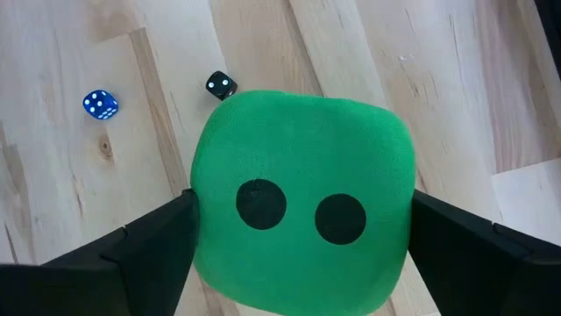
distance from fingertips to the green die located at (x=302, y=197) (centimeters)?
2.2

